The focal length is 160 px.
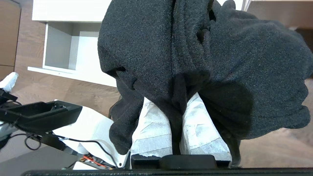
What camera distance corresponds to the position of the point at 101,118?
16.93 inches

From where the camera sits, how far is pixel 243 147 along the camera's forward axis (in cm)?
97.7

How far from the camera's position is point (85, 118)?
404mm
